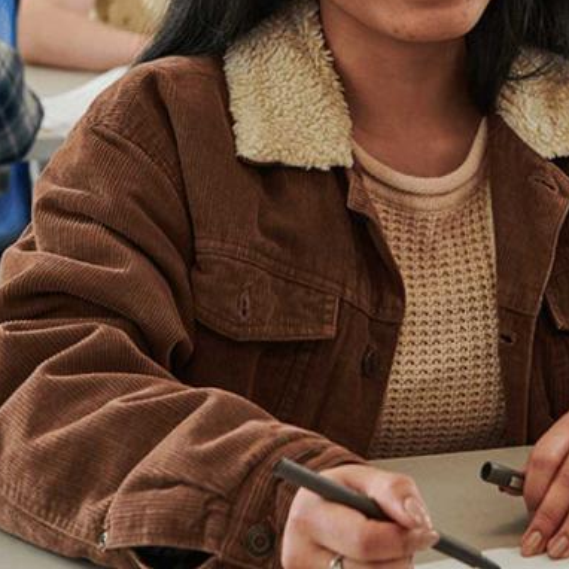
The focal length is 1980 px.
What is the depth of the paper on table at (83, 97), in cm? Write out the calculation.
Edges: (120, 67), (55, 134)
Physical span ≈ 15.3 cm
Span in pixels = √((120 - 55)² + (134 - 67)²) = 93 px
Distance from the camera = focal length × physical span / span in pixels = 1980 × 15.3 / 93 = 325.7 cm
